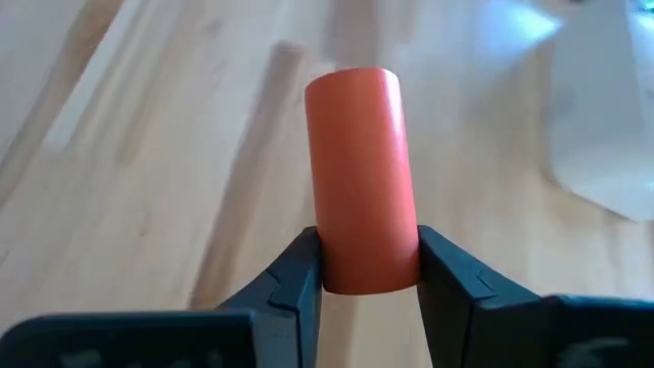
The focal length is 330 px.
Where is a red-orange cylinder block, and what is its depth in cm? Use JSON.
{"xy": [355, 116], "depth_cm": 9.2}
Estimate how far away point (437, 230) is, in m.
0.226
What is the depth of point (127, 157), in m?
0.172
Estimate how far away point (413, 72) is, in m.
0.261
